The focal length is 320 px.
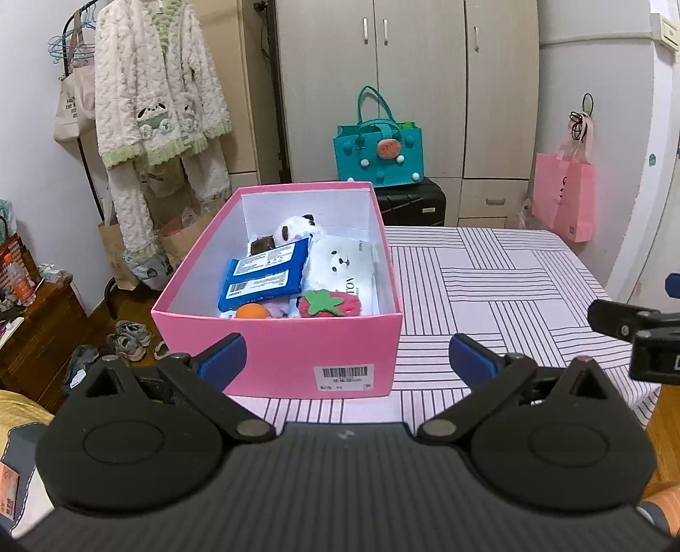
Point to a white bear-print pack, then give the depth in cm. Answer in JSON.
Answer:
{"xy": [344, 266], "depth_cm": 39.0}

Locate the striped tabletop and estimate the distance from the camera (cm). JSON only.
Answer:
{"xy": [489, 272], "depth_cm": 44.5}

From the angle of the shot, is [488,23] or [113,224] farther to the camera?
[113,224]

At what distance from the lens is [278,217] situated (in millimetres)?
488

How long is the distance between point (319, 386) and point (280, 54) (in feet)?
3.709

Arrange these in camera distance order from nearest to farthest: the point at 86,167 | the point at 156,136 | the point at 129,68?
1. the point at 129,68
2. the point at 156,136
3. the point at 86,167

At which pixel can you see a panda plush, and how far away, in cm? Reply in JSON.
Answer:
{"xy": [293, 227], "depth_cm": 42.9}

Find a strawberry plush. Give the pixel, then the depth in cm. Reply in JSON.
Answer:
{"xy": [330, 304], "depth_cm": 30.2}

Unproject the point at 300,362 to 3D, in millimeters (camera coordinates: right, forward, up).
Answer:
(-35, 249, -82)

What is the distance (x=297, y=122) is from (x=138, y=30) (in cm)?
69.6

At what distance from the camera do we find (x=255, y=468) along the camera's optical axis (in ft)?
0.152

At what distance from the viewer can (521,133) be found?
3.678 feet

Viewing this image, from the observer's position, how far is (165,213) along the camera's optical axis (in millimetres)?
1356

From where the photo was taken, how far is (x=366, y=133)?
1.029 metres

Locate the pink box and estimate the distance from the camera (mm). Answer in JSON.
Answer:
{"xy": [281, 344], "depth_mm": 236}

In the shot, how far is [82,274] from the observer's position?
3.726 feet

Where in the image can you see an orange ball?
(253, 312)

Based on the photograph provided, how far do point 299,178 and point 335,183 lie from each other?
81.9cm

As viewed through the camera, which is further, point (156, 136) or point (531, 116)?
point (531, 116)

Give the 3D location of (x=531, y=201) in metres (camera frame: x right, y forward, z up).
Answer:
(0.827, 1.202, 0.269)

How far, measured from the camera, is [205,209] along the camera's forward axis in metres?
1.162

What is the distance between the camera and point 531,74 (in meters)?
0.974

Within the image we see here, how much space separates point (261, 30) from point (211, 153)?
618 millimetres
